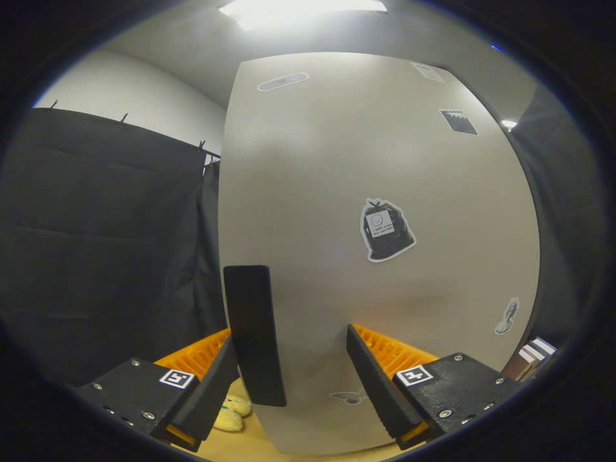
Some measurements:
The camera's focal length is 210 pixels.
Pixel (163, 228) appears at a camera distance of 77 cm.
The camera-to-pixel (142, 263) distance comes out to 65 cm.
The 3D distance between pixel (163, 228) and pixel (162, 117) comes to 116 cm.
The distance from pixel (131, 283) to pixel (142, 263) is 11 cm.
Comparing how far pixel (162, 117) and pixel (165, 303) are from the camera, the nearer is pixel (165, 303).
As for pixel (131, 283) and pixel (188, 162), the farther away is pixel (188, 162).
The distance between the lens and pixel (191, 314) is 78 cm.
